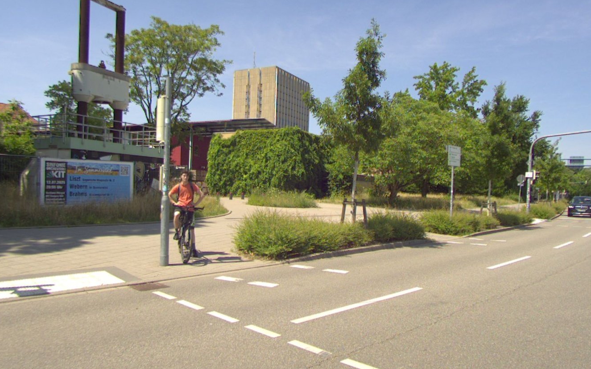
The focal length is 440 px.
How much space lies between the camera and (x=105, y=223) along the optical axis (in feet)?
42.7

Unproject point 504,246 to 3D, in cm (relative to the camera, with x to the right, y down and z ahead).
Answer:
(623, 178, 1361)

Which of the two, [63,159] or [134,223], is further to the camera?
[63,159]

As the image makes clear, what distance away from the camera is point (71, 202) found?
544 inches

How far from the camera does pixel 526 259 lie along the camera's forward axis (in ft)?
35.2

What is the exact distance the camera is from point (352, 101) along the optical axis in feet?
41.6

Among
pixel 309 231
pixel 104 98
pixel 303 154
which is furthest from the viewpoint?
pixel 303 154

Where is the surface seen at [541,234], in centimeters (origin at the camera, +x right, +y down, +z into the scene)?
(974, 193, 1822)

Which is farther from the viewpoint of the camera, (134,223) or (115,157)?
(115,157)

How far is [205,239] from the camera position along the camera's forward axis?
1157 cm

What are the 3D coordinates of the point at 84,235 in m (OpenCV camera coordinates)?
(-5.30, 1.23, 10.79)

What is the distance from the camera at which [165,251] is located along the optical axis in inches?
383

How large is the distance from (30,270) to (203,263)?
3.04m

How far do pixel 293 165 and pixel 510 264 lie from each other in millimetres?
27405

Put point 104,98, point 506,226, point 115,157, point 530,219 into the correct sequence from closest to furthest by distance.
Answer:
point 115,157, point 506,226, point 104,98, point 530,219

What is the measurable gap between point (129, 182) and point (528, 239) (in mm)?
14828

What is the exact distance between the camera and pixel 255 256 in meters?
9.62

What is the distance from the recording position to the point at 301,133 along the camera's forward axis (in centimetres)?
3811

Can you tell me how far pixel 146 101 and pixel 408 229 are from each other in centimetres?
3722

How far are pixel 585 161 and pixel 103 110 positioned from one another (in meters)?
67.6

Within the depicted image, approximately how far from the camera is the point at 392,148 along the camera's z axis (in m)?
35.5

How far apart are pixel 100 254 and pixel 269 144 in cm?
2932

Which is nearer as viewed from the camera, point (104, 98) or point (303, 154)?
point (104, 98)
